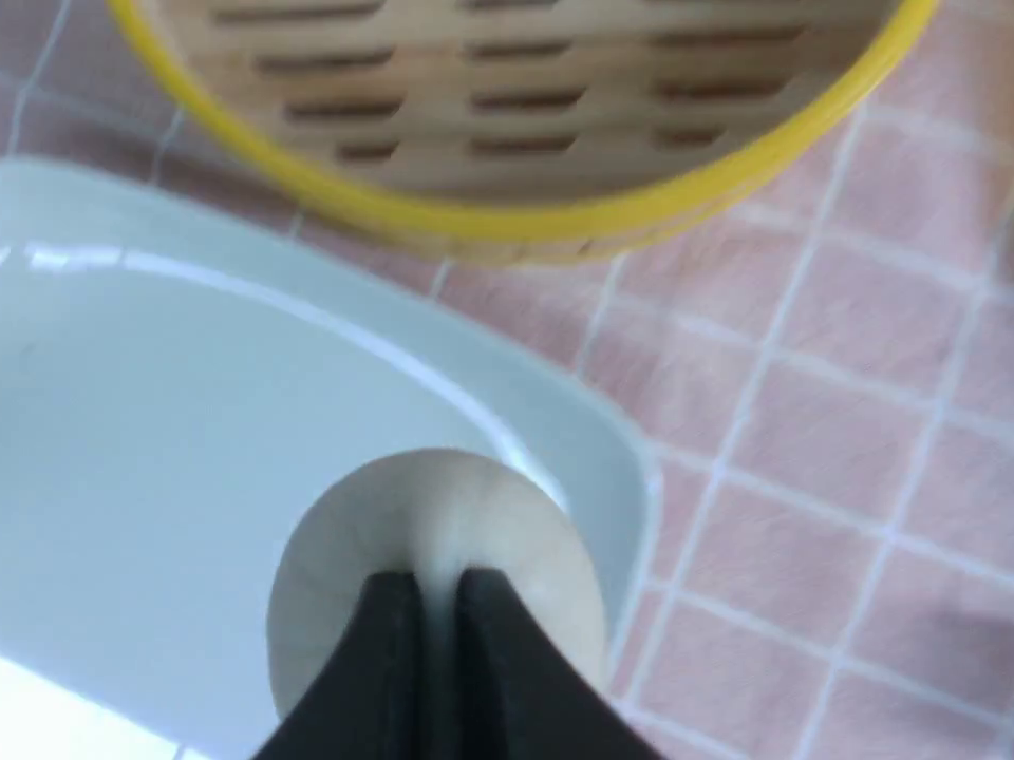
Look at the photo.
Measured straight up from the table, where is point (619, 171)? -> 2.6 cm
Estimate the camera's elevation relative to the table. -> 29.7 cm
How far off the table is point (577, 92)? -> 2.2 cm
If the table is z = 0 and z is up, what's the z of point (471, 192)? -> 2.3 cm
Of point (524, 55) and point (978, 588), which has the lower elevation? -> point (978, 588)
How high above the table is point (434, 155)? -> 2.1 cm
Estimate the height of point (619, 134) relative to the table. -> 2.2 cm
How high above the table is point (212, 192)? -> 0.0 cm
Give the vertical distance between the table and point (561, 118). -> 2.3 cm
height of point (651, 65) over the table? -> 2.3 cm
